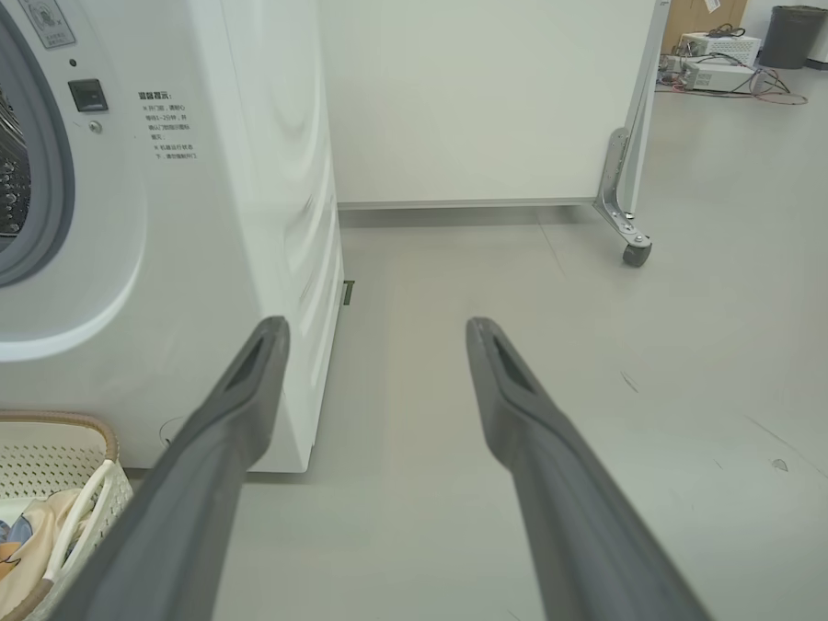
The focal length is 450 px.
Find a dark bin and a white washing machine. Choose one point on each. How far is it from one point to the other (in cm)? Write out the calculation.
Dark bin: pixel (795, 26), depth ≈ 210.6 cm
White washing machine: pixel (54, 182), depth ≈ 34.9 cm
Difference across the image ≈ 277.9 cm
Depth difference = 210.6 - 34.9 = 175.7 cm
Distance = √(difference across the image² + depth difference²) = √(277.9² + 175.7²) = 328.8 cm
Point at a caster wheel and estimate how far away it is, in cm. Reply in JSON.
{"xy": [636, 254], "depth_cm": 88.2}
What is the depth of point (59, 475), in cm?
52.8
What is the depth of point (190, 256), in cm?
36.2
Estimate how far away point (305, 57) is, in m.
0.561
